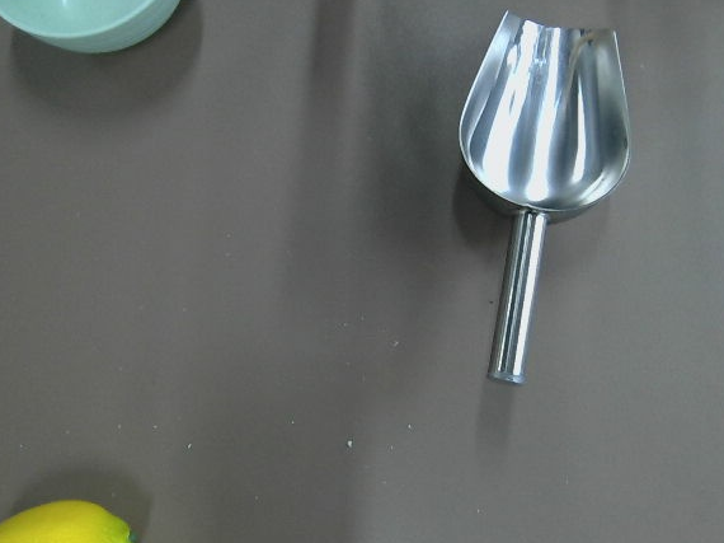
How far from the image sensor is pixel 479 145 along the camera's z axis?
1.132ft

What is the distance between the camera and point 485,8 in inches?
15.56

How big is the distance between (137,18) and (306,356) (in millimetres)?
229

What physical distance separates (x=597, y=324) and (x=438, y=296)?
9.7 centimetres

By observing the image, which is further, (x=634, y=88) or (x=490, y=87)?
(x=634, y=88)

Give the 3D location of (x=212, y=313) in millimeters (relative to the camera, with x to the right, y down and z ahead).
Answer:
(-94, 26, 370)

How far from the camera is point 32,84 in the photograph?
40.2 cm

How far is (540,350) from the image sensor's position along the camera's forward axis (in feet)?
1.172

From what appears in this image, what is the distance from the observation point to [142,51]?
40.2 centimetres

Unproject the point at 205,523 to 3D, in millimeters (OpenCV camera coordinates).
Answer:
(-94, 150, 350)

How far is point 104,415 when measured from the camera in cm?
36.3

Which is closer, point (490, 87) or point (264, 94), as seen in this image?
point (490, 87)

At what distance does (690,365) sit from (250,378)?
0.265m

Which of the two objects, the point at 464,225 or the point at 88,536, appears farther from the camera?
the point at 464,225

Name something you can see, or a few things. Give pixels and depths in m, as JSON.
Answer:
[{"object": "metal scoop", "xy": [540, 131], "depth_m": 0.357}]

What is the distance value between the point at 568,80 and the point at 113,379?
339 millimetres

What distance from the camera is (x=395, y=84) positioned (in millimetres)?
390

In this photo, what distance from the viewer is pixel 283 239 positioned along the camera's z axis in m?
0.376
